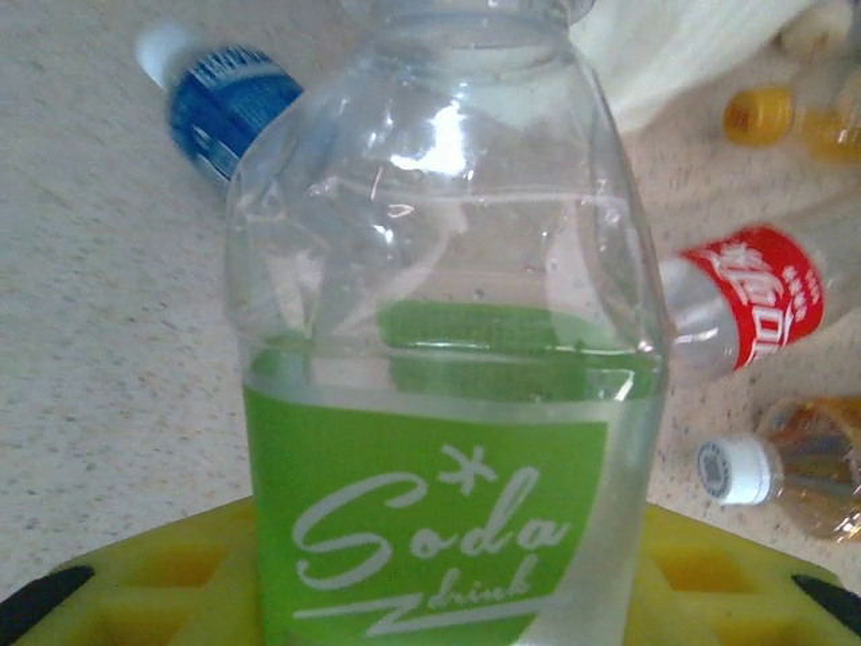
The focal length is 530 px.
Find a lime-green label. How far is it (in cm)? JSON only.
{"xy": [410, 530], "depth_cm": 5.3}
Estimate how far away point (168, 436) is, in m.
0.257
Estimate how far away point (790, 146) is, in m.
0.305
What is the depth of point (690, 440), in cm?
27.1
